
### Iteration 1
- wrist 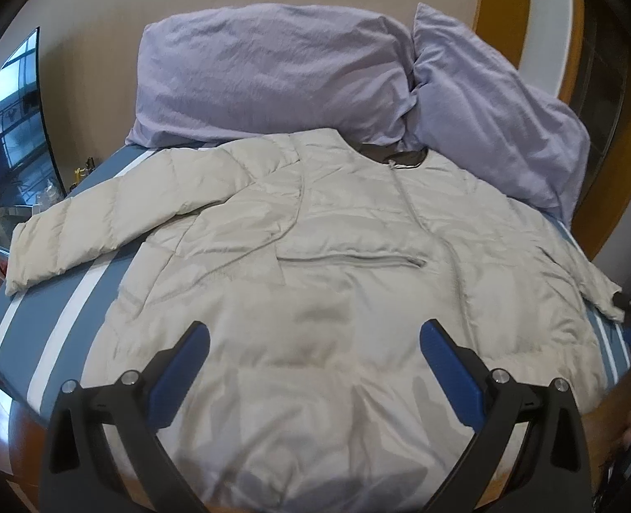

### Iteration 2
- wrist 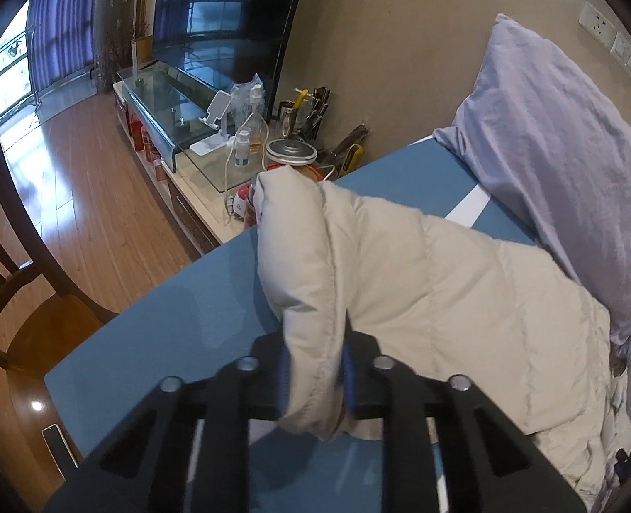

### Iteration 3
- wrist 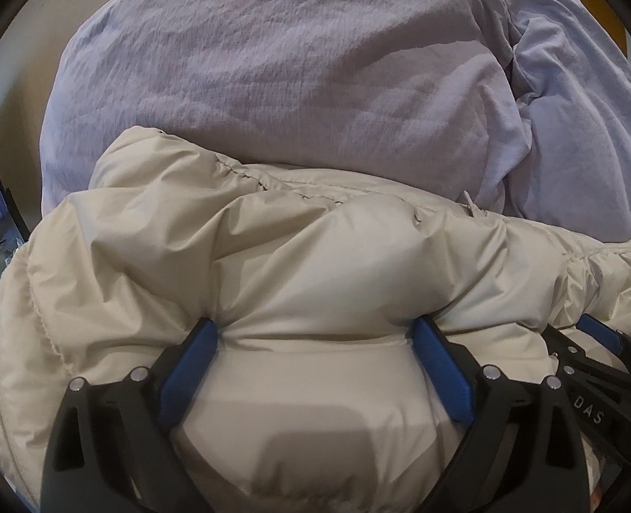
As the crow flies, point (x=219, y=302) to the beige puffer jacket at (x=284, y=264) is 3 cm.
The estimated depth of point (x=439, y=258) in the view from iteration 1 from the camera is 22 cm.
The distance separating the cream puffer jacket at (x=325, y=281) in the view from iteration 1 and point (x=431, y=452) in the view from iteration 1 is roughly 14 cm.
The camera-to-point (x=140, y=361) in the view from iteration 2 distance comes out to 10 cm.
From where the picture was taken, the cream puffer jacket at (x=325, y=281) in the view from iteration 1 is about 19 cm away.
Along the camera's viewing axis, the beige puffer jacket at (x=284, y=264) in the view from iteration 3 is 10 cm out.
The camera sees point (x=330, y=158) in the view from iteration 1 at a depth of 38 cm.
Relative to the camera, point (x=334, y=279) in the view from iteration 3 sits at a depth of 9 cm.
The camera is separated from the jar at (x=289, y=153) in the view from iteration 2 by 64 cm.
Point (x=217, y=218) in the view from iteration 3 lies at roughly 10 cm from the camera.
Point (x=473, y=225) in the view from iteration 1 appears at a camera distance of 30 cm.
